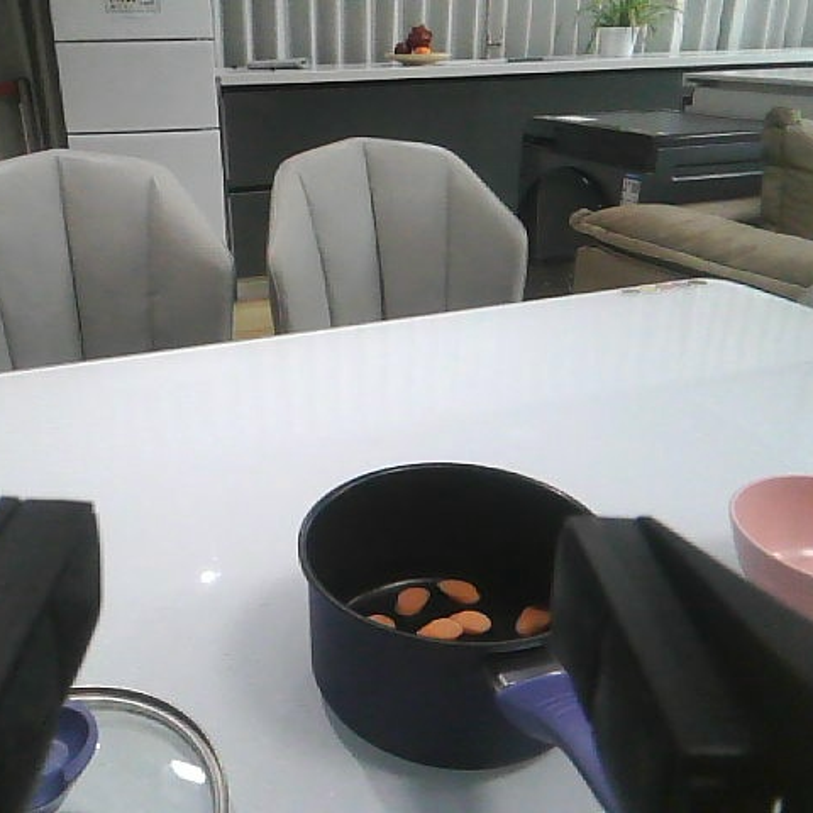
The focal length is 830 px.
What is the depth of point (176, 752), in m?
0.430
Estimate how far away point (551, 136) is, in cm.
242.7
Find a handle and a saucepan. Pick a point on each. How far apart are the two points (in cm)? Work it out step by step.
Handle: pixel (539, 703), depth ≈ 34.4 cm
Saucepan: pixel (403, 537), depth ≈ 53.5 cm
Difference across the image ≈ 4.8 cm
Depth difference = 53.5 - 34.4 = 19.1 cm
Total distance = √(difference across the image² + depth difference²) = √(4.8² + 19.1²) = 19.7 cm
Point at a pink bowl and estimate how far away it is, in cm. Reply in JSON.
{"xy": [801, 525], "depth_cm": 56.0}
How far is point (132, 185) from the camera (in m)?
1.376
